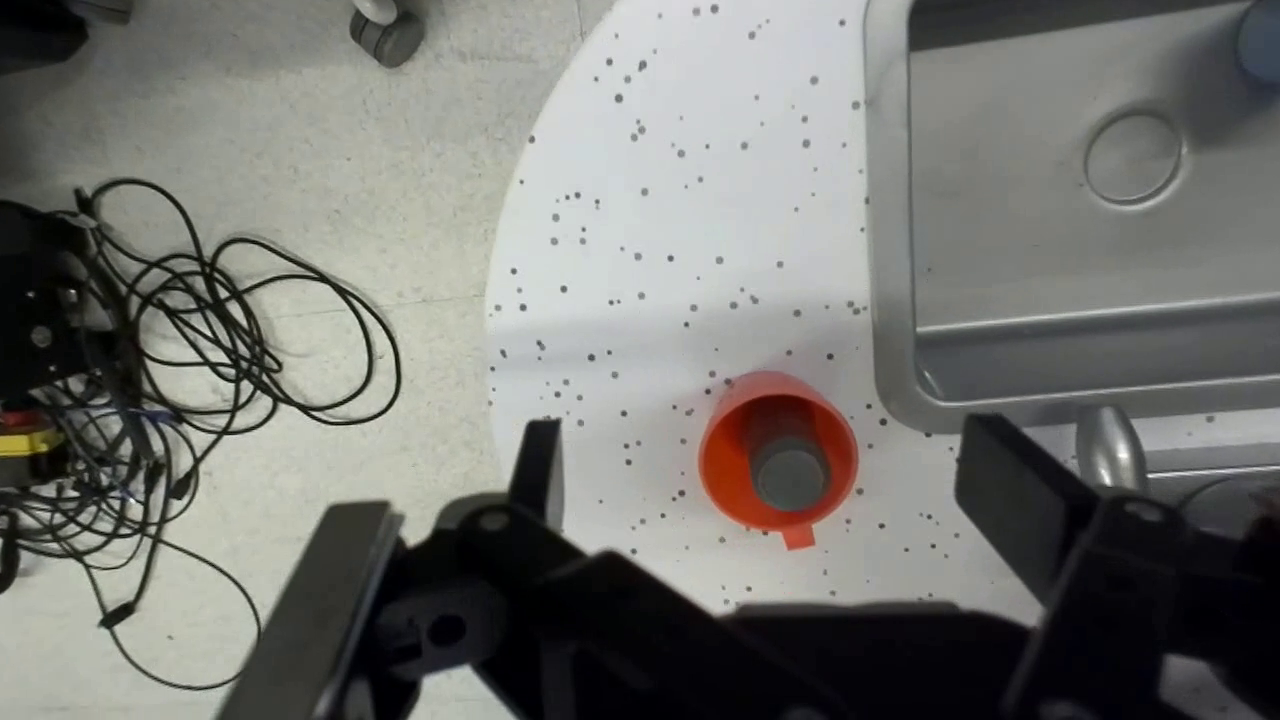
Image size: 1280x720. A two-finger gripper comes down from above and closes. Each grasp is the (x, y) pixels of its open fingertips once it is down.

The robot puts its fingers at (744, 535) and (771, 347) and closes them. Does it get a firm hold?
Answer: Yes

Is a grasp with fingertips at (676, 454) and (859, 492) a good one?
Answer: Yes

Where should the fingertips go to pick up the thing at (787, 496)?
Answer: [[673, 466], [881, 443]]

